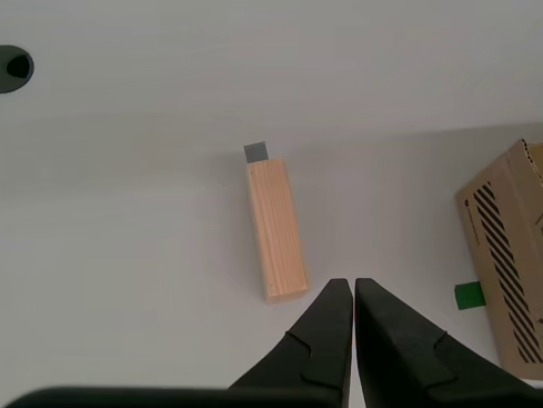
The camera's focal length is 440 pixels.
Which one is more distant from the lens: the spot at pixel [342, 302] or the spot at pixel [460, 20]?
the spot at pixel [460, 20]
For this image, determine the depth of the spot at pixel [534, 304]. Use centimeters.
33.6 centimetres
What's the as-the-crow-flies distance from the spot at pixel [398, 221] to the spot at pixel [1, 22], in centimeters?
47.7 centimetres
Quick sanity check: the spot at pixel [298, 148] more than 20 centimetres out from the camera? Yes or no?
yes
